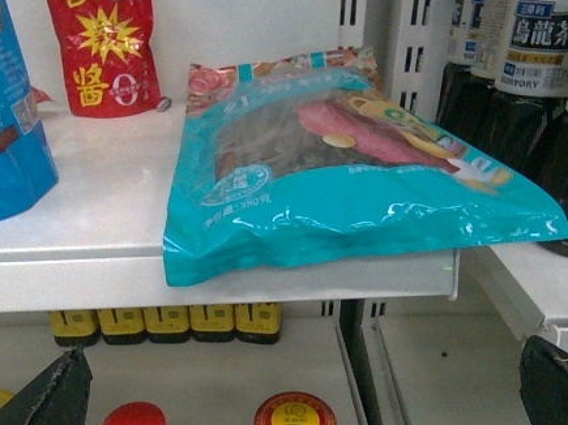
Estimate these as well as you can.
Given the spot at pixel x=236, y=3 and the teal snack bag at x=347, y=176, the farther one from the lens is the spot at pixel x=236, y=3.
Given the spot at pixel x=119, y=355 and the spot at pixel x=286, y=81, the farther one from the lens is the spot at pixel x=119, y=355.
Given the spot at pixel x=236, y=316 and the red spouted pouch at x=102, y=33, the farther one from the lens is the spot at pixel x=236, y=316.
